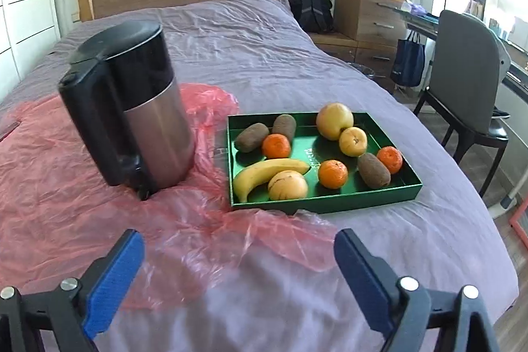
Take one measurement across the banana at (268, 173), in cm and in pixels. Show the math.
True span ≈ 10.6 cm
Opposite edges: (233, 191), (298, 159)
Apparent span = sqrt((298 - 233)^2 + (191 - 159)^2) = 72 px
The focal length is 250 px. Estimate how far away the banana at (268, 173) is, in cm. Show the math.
Depth = focal length * true span / apparent span = 250 * 10.6 / 72 = 36.8 cm
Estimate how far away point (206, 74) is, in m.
0.669
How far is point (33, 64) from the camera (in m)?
1.188
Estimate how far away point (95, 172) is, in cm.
38.9
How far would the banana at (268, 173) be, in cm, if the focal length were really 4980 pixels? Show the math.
Depth = focal length * true span / apparent span = 4980 * 10.6 / 72 = 733.2 cm
